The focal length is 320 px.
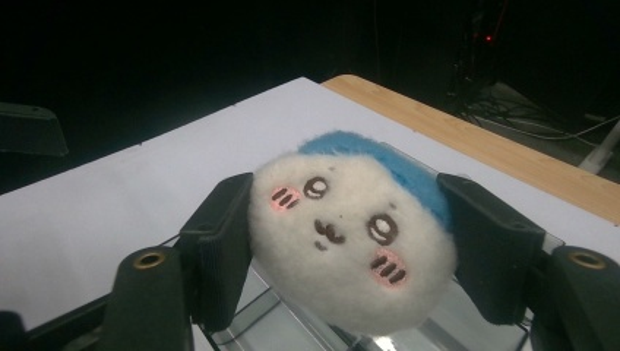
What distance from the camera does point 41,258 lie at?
0.25 m

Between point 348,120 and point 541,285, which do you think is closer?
point 541,285

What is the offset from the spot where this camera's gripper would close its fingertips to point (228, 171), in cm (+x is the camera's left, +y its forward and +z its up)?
(9.2, 21.8, 1.3)

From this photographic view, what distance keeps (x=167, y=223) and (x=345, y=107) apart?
0.27 meters

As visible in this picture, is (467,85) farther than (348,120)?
Yes

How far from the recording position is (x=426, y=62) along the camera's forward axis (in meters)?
1.43

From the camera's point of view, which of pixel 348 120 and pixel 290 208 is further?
pixel 348 120

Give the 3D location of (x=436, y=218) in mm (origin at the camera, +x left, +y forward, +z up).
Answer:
(-31, 76, -10)

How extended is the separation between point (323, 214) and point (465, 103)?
2.00 m

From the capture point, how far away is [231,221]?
0.07 m

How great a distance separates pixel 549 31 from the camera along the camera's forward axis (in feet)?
5.10

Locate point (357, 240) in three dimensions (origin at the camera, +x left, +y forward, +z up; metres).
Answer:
(-0.011, 0.072, -0.014)

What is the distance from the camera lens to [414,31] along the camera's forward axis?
134.7cm

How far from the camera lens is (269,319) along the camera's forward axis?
21.2 centimetres

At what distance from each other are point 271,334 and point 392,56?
1424mm

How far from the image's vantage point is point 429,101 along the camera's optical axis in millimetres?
1565

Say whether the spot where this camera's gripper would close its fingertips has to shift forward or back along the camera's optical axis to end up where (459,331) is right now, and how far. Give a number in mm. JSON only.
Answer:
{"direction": "forward", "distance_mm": 88}

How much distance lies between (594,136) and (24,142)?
2.08m

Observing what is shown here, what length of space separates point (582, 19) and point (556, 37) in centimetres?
12.5

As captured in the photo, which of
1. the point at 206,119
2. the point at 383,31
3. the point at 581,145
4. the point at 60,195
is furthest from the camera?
the point at 581,145

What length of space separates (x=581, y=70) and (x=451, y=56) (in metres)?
0.61

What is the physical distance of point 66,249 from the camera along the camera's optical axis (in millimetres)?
255

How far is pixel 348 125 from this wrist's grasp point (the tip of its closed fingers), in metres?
0.30

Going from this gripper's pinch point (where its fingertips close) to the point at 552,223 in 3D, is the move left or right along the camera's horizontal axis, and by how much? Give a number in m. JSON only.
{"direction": "right", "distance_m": 0.206}

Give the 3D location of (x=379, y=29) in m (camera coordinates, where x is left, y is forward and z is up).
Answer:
(-0.299, 1.341, 0.622)

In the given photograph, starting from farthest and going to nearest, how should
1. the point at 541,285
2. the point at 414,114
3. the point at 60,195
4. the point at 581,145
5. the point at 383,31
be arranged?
the point at 581,145 > the point at 383,31 > the point at 414,114 > the point at 60,195 > the point at 541,285

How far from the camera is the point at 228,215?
67 millimetres
